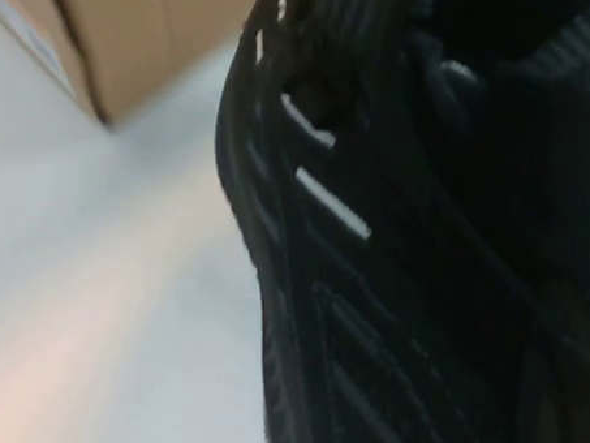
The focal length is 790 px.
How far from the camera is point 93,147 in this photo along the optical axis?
0.352 metres

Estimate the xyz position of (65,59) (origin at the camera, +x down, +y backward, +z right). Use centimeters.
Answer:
(-6.3, -31.0, -8.9)

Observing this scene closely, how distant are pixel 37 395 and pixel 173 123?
13.1 cm

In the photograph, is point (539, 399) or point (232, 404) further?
point (232, 404)

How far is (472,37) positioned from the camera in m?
0.139

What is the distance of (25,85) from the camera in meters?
0.361

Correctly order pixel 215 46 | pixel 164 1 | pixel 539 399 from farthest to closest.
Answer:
pixel 215 46 → pixel 164 1 → pixel 539 399

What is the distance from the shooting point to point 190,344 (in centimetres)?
32.5

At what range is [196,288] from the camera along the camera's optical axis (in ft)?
1.093

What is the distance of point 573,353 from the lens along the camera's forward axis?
0.342 feet

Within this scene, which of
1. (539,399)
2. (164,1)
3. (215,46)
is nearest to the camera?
(539,399)

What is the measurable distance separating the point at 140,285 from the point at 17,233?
0.057 meters

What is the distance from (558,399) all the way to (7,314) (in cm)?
27.6

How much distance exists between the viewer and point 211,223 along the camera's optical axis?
1.128 ft

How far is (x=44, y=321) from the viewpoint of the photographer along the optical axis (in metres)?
0.324

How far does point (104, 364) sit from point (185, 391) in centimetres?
3.4

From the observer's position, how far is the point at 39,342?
1.053 ft

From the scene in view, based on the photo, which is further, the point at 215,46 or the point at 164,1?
the point at 215,46

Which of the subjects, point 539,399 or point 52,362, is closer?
point 539,399

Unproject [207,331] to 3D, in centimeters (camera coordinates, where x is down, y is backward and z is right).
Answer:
(4.6, -32.7, -3.6)

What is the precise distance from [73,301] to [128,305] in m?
0.022

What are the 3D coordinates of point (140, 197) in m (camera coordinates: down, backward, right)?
(-0.011, -0.346, -0.068)

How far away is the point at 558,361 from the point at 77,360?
0.253m
